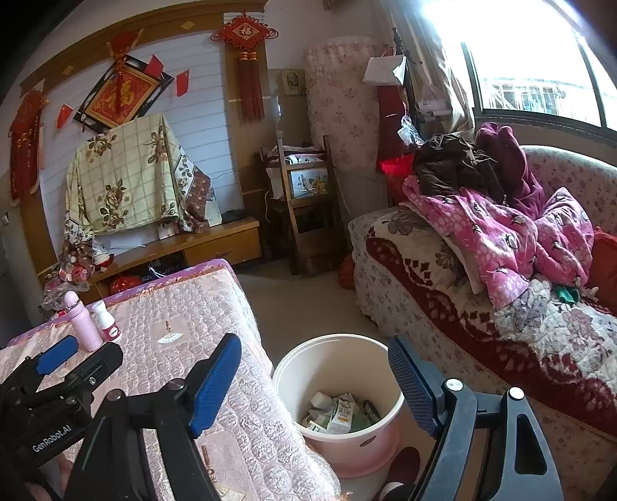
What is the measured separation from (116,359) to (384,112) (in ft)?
5.417

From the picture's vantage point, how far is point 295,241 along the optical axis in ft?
4.904

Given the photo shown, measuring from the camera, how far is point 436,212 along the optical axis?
610 millimetres

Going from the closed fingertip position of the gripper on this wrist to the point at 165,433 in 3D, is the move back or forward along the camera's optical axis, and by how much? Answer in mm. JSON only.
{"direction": "back", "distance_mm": 79}

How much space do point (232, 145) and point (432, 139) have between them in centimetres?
150.4

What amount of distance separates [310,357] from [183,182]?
1.444 meters

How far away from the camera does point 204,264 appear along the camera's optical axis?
2.758 ft

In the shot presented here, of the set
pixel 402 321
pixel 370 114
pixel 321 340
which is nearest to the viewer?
pixel 321 340

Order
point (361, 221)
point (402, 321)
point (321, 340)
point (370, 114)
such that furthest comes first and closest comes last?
1. point (370, 114)
2. point (361, 221)
3. point (402, 321)
4. point (321, 340)

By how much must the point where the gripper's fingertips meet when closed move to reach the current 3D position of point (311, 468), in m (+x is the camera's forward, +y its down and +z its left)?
(0.080, 0.196, 0.002)

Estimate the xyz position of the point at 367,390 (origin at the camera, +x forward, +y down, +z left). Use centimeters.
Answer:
(57.1, 32.0, -15.0)

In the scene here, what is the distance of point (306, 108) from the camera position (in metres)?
1.707

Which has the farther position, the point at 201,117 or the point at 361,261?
the point at 201,117

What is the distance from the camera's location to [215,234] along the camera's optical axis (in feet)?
4.826

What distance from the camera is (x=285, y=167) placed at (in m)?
1.370

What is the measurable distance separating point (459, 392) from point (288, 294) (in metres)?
1.411

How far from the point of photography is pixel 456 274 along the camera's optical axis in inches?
23.65

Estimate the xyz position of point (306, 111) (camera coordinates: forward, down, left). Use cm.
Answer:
(171.5, -138.9, 4.9)

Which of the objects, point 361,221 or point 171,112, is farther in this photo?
point 171,112

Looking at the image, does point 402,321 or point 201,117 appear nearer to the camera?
point 402,321

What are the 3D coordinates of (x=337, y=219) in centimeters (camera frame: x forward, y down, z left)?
(161.8, -36.6, -17.6)

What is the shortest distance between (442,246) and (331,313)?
0.729 m

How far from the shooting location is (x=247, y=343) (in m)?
0.434

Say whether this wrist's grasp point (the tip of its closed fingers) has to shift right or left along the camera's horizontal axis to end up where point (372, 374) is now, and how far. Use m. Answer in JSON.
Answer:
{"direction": "right", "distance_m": 0.149}

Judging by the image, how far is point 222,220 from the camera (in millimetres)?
1668

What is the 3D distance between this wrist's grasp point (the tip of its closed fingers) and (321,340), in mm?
429

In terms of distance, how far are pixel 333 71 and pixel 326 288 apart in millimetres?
1559
